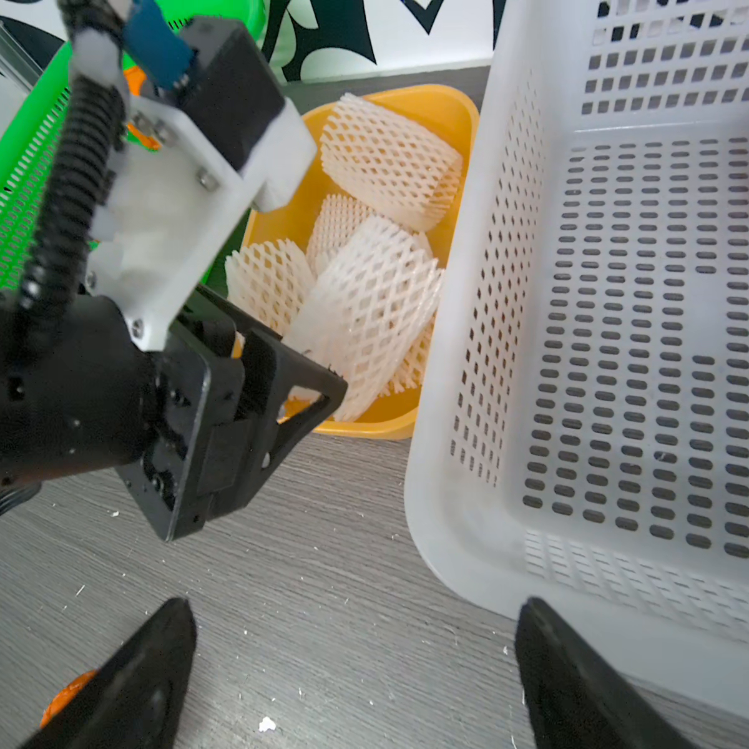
(1) Left/right offset of the white basket located at (691, 389) with respect to the end effector in m?
Solution: 0.188 m right
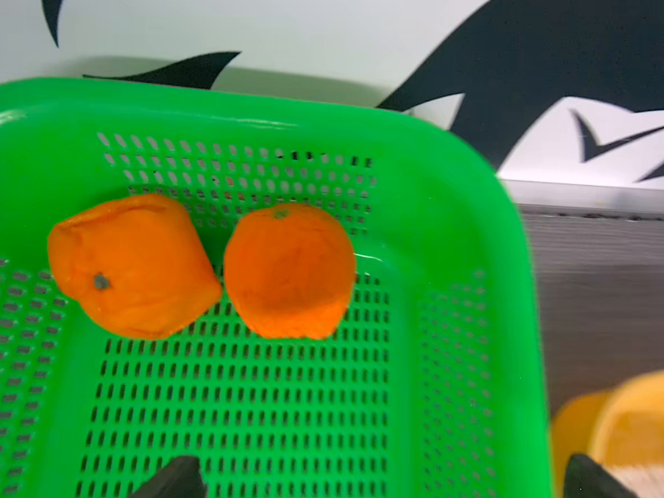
(2) Left/right offset of the green basket located at (459, 315) with respect to the end effector in m?
Solution: 0.043 m right
